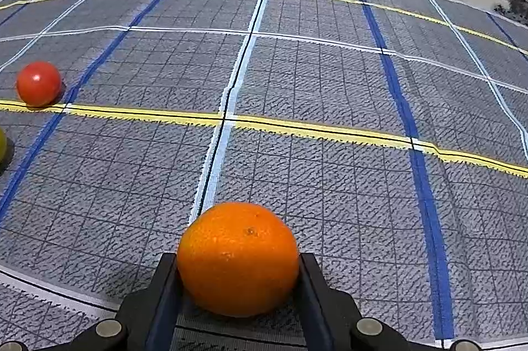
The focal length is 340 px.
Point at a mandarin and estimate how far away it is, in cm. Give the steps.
Pixel: (237, 254)
Edge pixels: (176, 259), (298, 259)
Size in pixels = 298 - 176 = 122 px
True size ~ 3.9 cm
Distance from the camera = focal length * true size / size in pixels = 340 * 3.9 / 122 = 10.9 cm
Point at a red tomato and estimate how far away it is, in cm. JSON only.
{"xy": [37, 84], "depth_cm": 18.0}
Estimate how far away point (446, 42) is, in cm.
25.9
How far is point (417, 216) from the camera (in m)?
0.141
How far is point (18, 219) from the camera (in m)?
0.141
